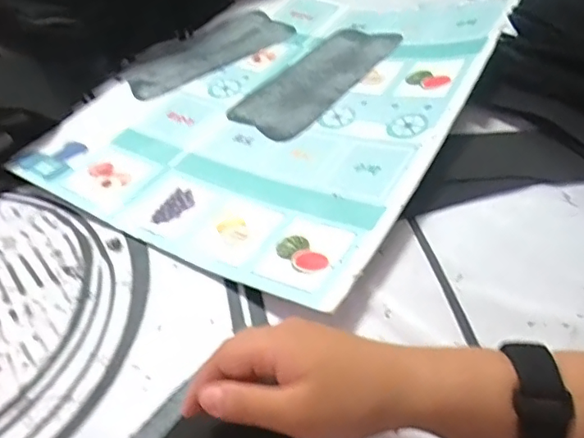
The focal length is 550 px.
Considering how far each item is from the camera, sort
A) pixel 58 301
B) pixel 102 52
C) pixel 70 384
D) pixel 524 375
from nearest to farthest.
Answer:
pixel 524 375
pixel 70 384
pixel 58 301
pixel 102 52

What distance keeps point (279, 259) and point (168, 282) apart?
9.5cm

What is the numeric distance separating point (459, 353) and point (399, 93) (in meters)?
0.359

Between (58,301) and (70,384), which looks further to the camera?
(58,301)

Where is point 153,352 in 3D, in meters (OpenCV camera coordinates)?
(-0.103, 0.099, 0.411)

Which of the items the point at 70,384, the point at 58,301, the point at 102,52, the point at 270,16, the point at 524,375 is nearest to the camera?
the point at 524,375

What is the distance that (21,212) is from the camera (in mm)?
534

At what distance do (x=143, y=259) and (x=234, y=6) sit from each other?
1.590 ft

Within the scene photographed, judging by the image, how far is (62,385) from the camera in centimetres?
39.6

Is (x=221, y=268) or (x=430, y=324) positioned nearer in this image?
(x=430, y=324)

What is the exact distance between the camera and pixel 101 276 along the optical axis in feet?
1.530

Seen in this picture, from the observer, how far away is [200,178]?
53.9 cm

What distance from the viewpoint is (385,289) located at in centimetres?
43.3

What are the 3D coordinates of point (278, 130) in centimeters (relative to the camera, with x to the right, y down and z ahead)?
(-1.4, -9.4, 58.3)

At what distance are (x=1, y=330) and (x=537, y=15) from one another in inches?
23.73

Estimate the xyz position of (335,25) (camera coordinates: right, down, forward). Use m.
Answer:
(0.059, -0.261, 0.744)

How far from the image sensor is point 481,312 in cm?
41.2

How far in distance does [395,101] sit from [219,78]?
0.221m

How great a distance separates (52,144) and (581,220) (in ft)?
1.715

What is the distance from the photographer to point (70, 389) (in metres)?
0.394

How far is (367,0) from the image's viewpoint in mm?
814

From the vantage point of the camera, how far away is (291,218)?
1.570 feet

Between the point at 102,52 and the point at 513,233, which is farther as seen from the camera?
the point at 102,52
